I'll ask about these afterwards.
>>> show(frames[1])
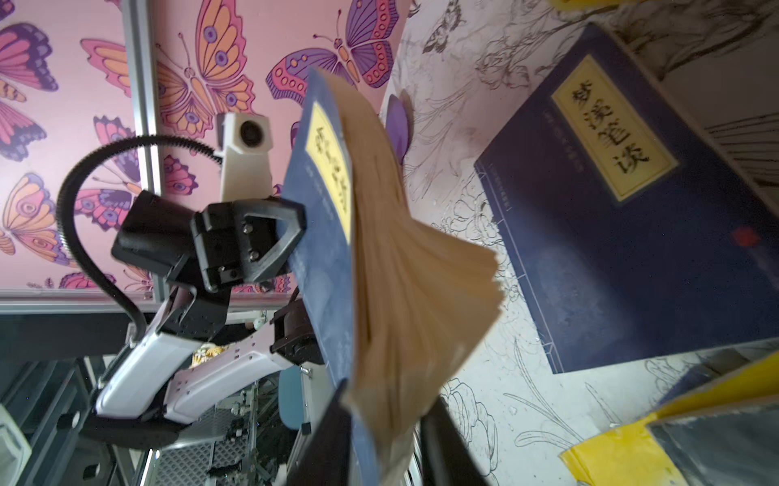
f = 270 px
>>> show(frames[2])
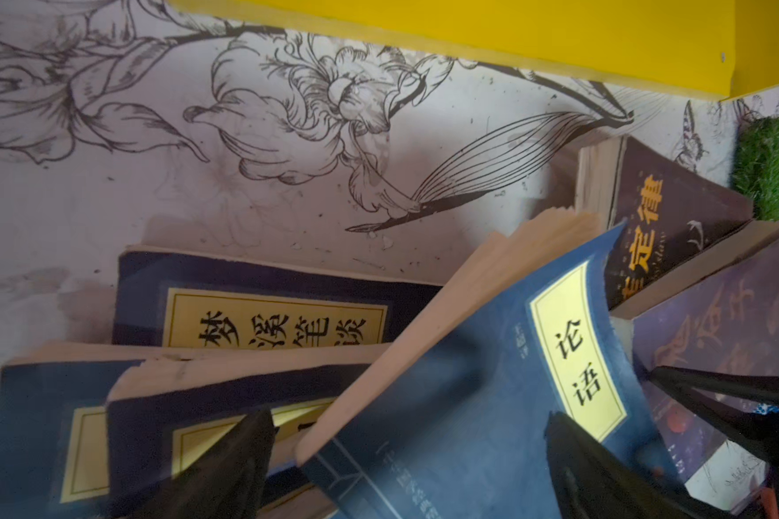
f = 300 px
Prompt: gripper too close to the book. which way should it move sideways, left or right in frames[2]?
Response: Left.

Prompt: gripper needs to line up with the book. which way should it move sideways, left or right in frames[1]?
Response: Right.

